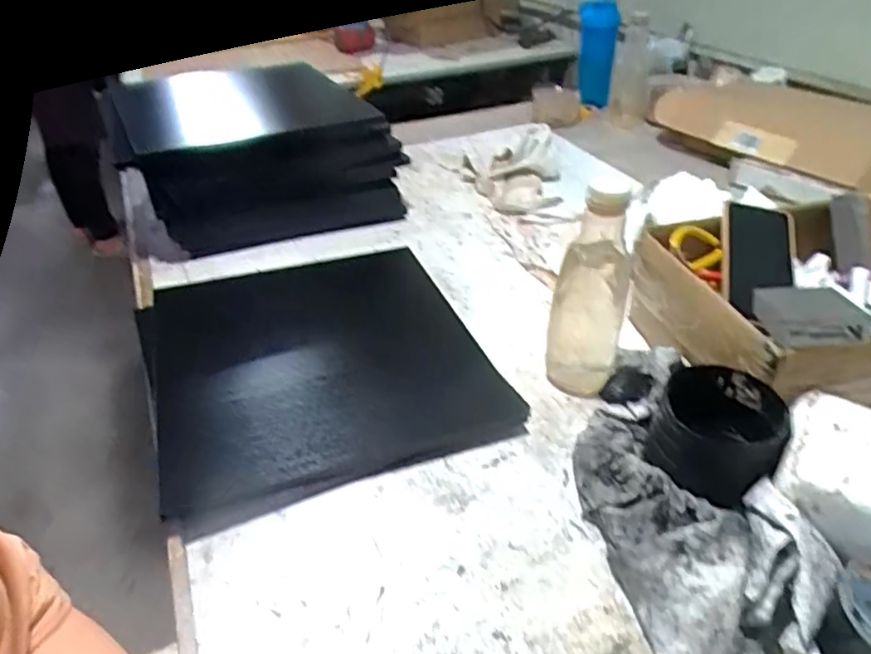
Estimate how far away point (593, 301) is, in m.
0.619
